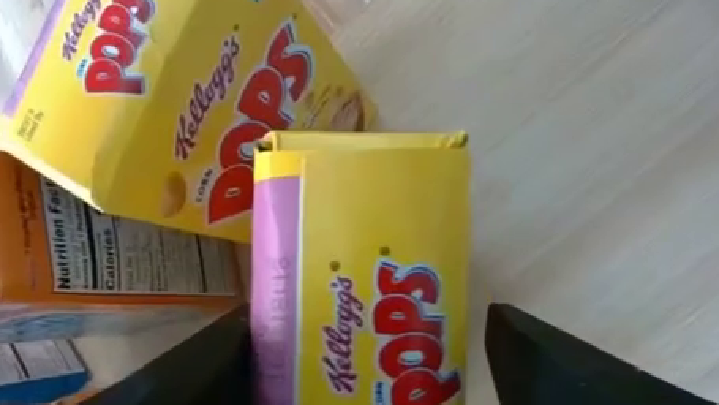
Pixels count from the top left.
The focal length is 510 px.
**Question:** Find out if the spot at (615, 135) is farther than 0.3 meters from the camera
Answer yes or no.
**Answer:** no

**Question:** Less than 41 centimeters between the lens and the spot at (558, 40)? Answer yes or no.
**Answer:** yes

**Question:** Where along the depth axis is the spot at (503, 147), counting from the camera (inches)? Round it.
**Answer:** The camera is 8 inches from the spot at (503, 147).

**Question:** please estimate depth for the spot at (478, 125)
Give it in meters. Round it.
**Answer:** The spot at (478, 125) sits about 0.21 meters away.

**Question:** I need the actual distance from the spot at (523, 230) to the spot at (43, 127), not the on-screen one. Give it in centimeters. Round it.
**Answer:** I get 16 centimeters.

